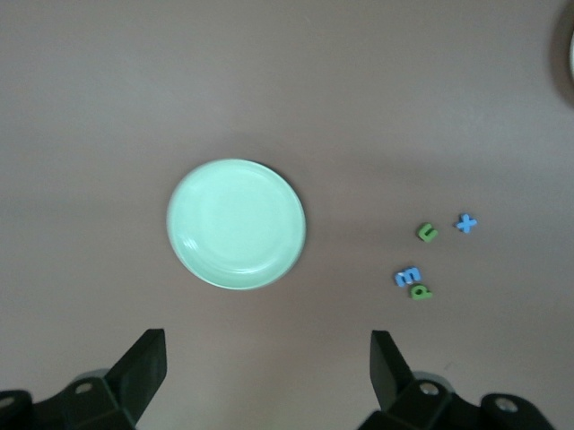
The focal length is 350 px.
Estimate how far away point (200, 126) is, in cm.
50.3
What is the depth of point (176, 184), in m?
0.524
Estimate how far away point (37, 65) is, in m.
0.482
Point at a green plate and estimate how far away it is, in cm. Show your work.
Position in the image: (236, 225)
Opposite edges: (186, 175), (285, 273)
Apparent size = √((285 - 186)² + (273 - 175)²) = 139 px
Real size ≈ 20.4 cm
Depth = focal length × real size / apparent size = 350 × 20.4 / 139 = 51.4 cm
